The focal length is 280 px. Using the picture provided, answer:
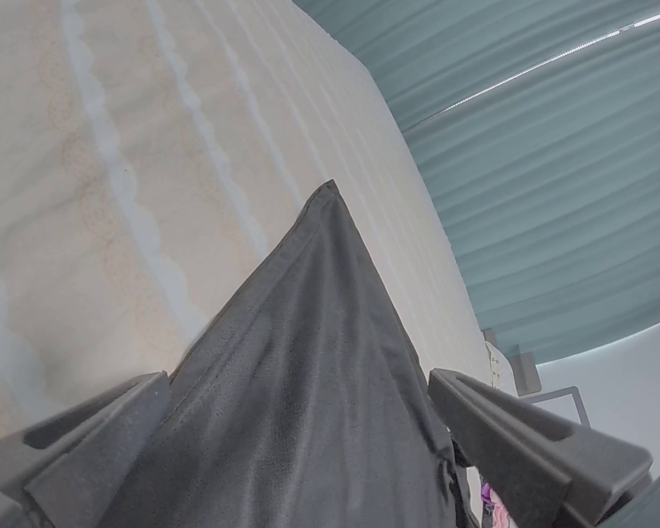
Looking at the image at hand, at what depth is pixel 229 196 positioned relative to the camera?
181 millimetres

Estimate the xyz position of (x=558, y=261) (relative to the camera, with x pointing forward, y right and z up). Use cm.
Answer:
(140.7, 131.6, -1.0)

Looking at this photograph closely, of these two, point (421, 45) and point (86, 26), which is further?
point (421, 45)

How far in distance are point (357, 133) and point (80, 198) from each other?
0.48 metres

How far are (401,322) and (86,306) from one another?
0.32 meters

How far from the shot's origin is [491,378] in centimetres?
119.8

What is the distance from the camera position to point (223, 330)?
14.2cm

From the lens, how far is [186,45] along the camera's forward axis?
0.18 meters

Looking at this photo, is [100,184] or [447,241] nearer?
[100,184]

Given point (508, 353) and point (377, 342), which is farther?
point (508, 353)

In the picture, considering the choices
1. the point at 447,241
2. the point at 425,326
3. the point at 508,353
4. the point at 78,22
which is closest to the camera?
the point at 78,22

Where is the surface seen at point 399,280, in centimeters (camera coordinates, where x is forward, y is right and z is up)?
(42.1, 10.3, -2.4)

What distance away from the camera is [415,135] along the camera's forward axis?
57.41 inches

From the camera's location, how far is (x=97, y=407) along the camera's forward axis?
0.212 ft

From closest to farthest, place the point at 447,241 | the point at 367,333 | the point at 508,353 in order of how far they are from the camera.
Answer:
the point at 367,333 < the point at 447,241 < the point at 508,353

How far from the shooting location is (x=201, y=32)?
0.20m

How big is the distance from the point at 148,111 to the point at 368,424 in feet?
0.95

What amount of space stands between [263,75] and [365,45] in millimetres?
1531

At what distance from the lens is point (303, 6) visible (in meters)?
1.36

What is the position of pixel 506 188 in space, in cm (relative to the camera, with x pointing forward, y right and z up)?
(138.7, 96.8, 39.1)

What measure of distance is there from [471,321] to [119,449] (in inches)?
49.00

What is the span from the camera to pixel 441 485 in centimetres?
33.8

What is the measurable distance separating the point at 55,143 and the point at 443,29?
178.2 centimetres
